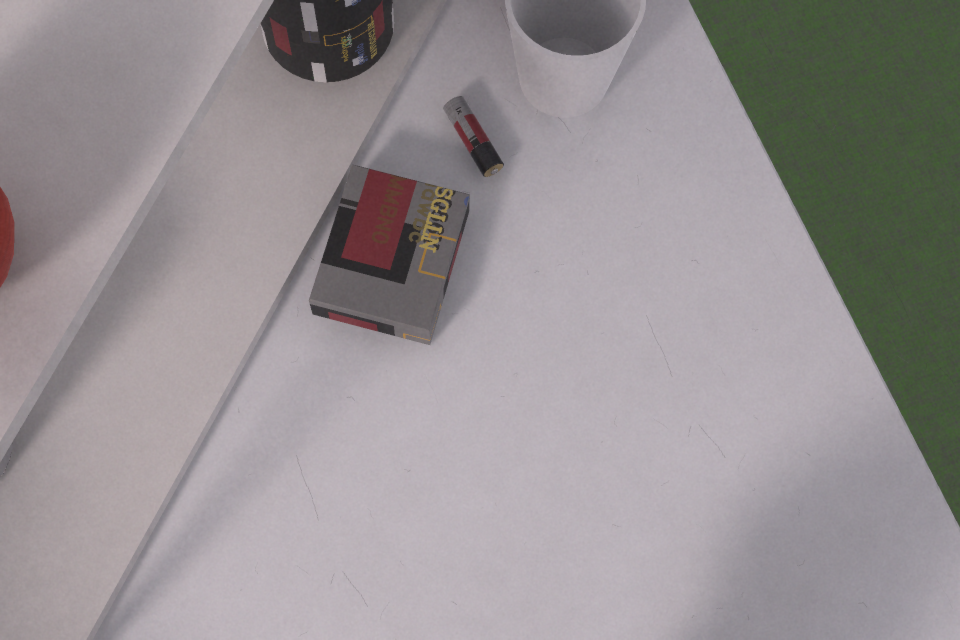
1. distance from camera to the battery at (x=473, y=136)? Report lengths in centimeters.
94.7 cm or so.
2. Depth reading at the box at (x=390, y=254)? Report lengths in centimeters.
That's 91.0 cm.
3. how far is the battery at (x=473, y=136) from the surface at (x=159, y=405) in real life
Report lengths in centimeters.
Roughly 24.1 cm.
